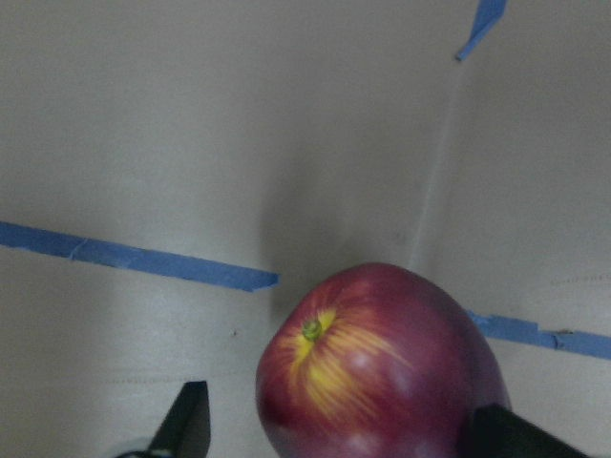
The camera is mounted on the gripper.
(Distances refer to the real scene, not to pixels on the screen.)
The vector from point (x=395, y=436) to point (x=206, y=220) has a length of 10.4 centimetres.
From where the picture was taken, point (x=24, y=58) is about 16.5 centimetres away.
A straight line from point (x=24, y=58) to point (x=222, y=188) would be 8.7 centimetres long.
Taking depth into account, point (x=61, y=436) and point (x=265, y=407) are 11.7 centimetres apart.
